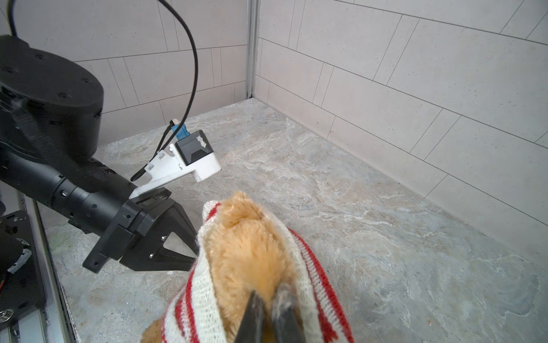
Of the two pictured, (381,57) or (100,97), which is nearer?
(100,97)

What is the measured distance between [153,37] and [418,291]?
33.36 inches

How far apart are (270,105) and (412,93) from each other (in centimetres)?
49.6

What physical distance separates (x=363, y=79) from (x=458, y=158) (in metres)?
0.298

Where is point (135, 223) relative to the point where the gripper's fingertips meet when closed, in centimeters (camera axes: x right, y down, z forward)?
(-11.0, -1.9, 7.3)

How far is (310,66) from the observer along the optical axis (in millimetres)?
634

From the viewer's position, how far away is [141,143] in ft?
1.785

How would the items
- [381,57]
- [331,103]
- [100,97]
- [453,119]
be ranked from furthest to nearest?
[331,103] → [381,57] → [453,119] → [100,97]

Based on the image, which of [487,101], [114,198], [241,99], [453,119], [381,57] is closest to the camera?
[114,198]

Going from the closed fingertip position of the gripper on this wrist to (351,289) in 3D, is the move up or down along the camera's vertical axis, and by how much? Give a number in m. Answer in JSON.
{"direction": "down", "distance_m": 0.126}

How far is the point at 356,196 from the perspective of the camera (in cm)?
50.0

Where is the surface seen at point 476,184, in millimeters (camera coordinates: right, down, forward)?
(509, -1, 461)

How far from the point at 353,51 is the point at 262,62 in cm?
35.7

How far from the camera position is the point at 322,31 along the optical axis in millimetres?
565

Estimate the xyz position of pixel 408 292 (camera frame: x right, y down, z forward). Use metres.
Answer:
(0.267, 0.185, 0.353)

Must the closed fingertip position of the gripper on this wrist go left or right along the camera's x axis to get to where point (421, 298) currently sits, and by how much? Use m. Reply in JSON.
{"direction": "right", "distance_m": 0.289}

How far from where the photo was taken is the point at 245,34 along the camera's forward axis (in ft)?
2.360

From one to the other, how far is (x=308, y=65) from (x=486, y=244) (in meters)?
0.647

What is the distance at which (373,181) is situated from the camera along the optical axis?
546mm

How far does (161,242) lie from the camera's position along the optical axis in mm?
200

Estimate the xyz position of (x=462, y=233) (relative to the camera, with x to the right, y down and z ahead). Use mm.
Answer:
(474, 108, 459)

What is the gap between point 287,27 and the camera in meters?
0.636

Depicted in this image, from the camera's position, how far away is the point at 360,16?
49.2 centimetres

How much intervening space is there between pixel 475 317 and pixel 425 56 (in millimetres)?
499

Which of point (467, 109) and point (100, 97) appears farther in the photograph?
point (467, 109)

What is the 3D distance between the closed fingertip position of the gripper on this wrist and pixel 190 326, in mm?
38

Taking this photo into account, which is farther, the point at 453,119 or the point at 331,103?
the point at 331,103
